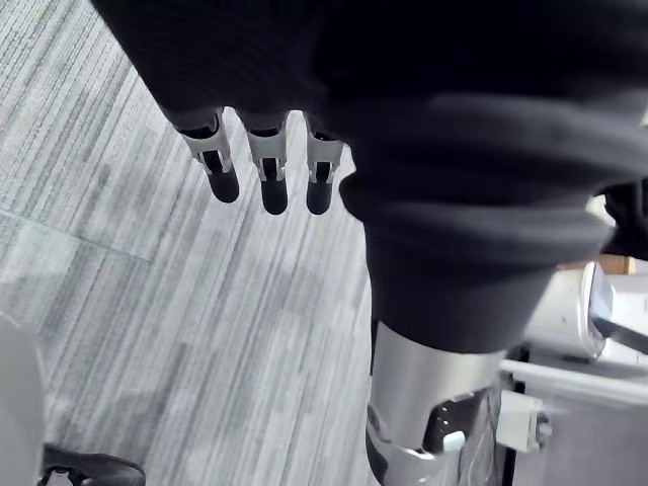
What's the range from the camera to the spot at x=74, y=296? 496 mm
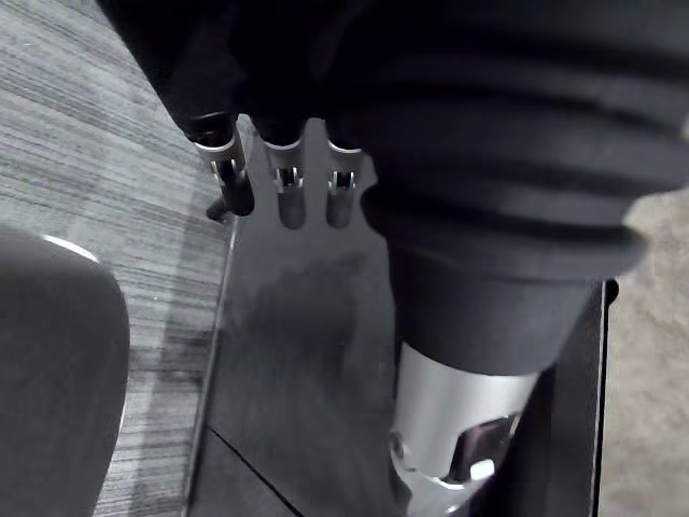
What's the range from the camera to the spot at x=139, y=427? 534 mm
